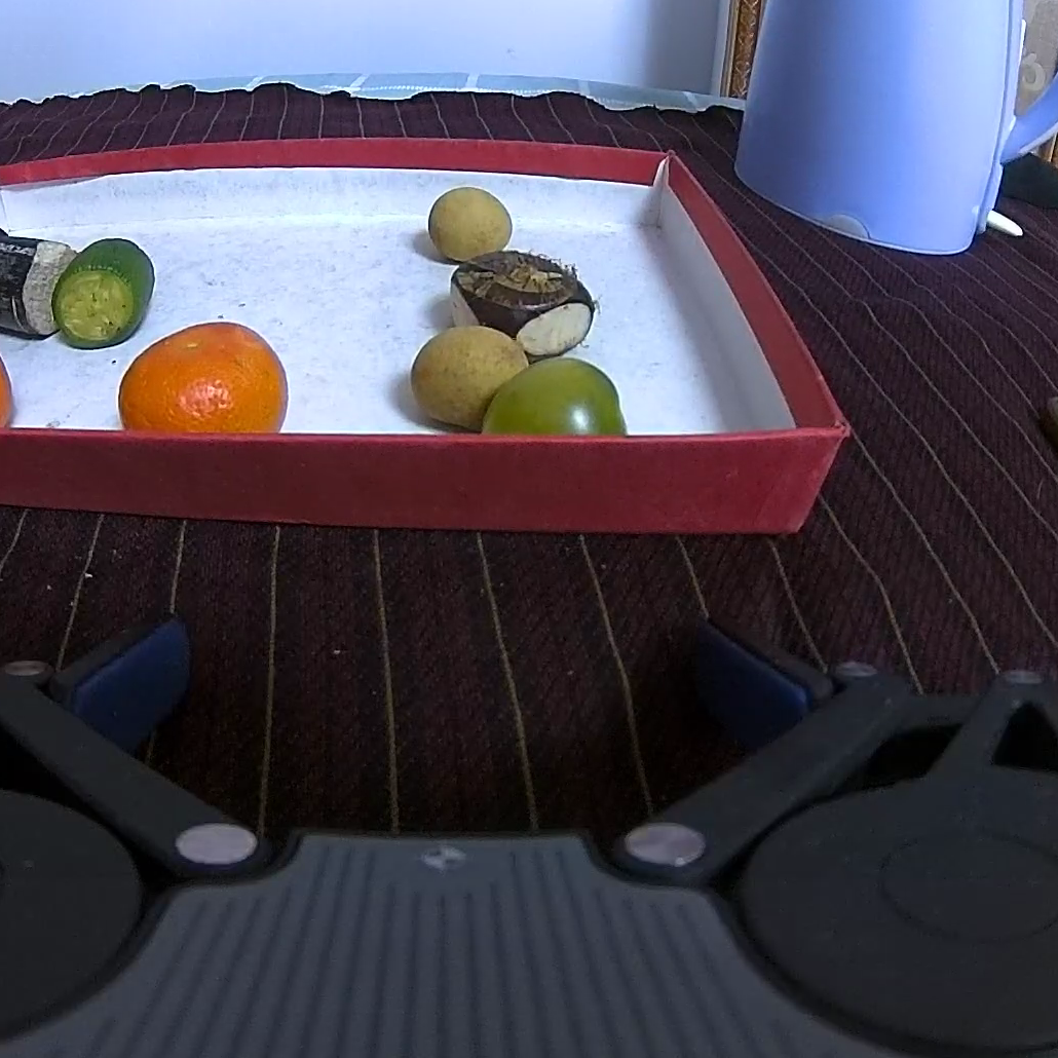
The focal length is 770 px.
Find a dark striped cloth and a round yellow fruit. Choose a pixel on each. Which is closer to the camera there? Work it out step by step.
Dark striped cloth: at (378, 678), depth ≈ 15.0 cm
Round yellow fruit: at (458, 368), depth ≈ 19.5 cm
Compare the depths: 15.0 < 19.5
Closer to the camera: dark striped cloth
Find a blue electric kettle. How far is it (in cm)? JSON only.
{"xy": [880, 126], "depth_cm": 31.2}
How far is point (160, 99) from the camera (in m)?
0.53
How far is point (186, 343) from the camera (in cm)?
18.6
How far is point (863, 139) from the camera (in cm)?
31.9
